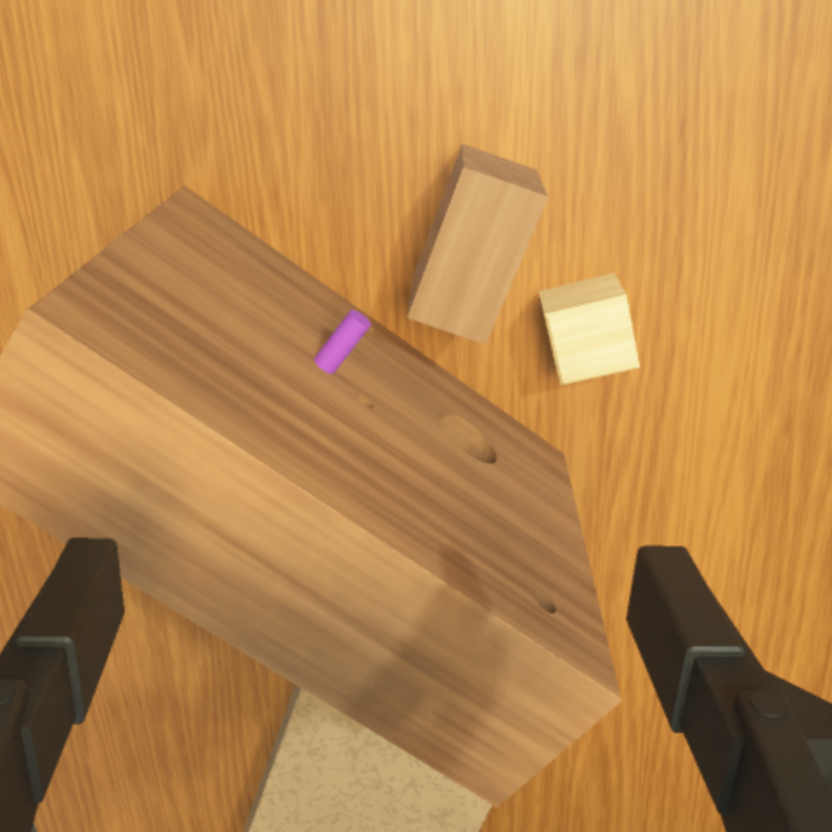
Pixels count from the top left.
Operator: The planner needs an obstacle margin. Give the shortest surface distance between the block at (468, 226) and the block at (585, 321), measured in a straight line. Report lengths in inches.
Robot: 0.7
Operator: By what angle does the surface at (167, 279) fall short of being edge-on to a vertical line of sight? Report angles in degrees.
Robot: 0
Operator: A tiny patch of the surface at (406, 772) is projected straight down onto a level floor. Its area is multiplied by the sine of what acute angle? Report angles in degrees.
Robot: 90
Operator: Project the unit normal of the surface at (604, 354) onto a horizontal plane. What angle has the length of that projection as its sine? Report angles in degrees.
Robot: 0
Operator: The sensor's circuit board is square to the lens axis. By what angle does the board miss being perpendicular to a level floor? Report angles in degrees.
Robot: 65
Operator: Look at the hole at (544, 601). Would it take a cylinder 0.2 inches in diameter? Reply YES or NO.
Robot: YES
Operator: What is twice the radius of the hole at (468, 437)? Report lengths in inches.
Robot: 1.0
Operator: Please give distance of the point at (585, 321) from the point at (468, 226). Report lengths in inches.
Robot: 2.3
